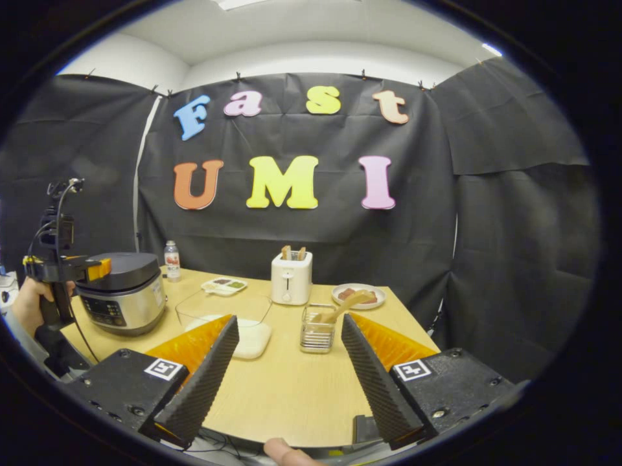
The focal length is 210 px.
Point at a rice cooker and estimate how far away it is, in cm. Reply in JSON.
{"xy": [122, 301], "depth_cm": 31.9}
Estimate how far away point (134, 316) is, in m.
0.34
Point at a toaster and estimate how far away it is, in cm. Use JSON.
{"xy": [291, 278], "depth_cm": 63.6}
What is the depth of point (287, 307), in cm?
64.1
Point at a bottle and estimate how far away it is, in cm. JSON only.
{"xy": [171, 261], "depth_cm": 75.0}
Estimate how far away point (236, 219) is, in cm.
99.4
